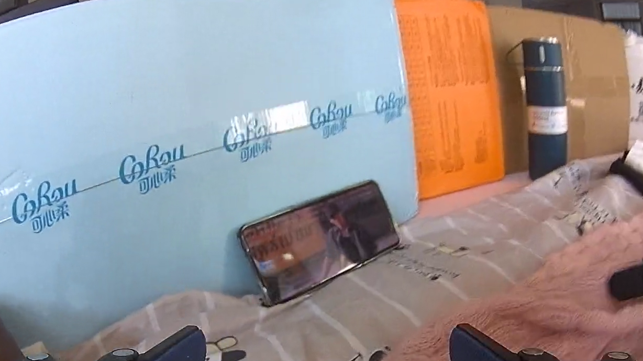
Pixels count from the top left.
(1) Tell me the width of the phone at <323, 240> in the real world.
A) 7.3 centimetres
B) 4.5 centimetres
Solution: A
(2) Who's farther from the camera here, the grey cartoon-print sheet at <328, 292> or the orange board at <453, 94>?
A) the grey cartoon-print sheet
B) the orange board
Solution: B
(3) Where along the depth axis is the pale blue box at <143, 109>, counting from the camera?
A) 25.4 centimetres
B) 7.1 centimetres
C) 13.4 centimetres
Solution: A
